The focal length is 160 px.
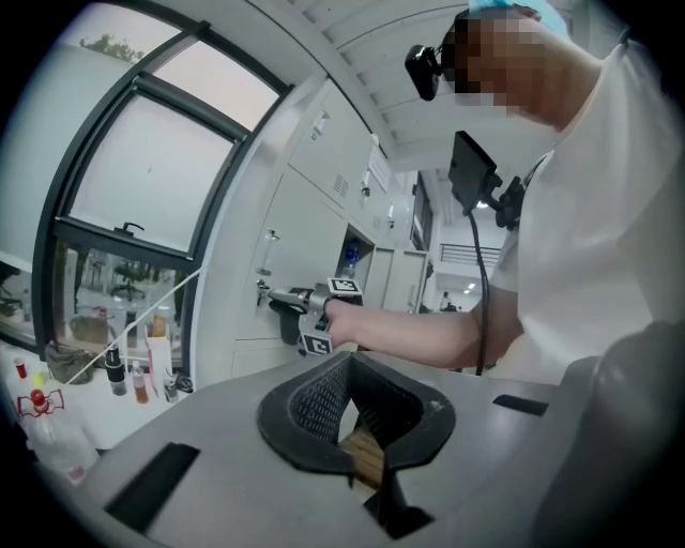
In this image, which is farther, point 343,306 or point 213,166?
point 213,166

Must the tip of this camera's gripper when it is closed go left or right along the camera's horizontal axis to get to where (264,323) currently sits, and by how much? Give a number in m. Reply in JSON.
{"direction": "left", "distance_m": 0.214}

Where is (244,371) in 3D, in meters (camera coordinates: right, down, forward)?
(-0.258, 0.255, 0.336)

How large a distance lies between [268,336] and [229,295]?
15.3 centimetres

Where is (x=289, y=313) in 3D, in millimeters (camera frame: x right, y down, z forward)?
(-114, 83, 315)

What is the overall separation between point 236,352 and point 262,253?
0.249 m

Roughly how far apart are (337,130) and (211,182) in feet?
2.656

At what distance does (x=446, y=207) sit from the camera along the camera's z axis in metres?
5.094

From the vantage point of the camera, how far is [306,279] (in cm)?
47.6

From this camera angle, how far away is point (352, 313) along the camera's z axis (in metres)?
0.273

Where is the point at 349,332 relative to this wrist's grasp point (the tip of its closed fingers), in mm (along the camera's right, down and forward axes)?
(-2, 43, 140)

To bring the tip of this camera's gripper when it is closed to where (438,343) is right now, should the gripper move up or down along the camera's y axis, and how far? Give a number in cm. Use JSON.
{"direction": "down", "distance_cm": 5.3}

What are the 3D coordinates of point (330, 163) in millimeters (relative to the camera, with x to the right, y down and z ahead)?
(-51, -363, 478)

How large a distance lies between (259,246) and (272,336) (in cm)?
24.0

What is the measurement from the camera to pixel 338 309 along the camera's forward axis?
0.915ft

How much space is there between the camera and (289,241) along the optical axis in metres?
0.412

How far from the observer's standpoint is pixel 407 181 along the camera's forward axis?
231.2 centimetres

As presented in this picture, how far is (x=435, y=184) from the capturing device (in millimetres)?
4129

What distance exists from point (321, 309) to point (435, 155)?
193.1 centimetres

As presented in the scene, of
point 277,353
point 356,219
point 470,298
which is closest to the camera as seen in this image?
point 277,353

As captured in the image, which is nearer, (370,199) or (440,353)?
(440,353)

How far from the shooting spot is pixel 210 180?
2.353 ft

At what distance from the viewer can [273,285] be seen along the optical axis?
0.391 metres

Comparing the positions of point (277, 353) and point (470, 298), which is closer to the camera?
point (277, 353)

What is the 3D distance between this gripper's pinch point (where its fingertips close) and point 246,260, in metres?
0.325

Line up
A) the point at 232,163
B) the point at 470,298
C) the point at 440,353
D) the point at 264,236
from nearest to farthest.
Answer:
1. the point at 440,353
2. the point at 264,236
3. the point at 232,163
4. the point at 470,298

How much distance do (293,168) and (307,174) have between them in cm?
4.9
